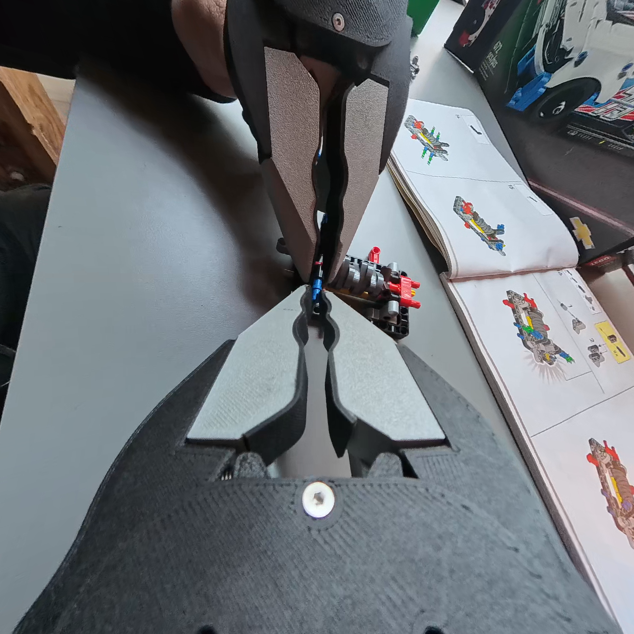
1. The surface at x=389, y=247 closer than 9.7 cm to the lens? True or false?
false
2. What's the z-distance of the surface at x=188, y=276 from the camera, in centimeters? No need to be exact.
The surface at x=188, y=276 sits about 17 cm away.
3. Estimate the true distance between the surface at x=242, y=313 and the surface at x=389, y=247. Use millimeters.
approx 140 mm
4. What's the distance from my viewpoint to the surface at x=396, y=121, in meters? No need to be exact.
I'd estimate 0.14 m.
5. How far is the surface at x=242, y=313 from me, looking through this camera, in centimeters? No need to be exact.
17 cm.
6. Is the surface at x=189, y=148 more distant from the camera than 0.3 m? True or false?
false
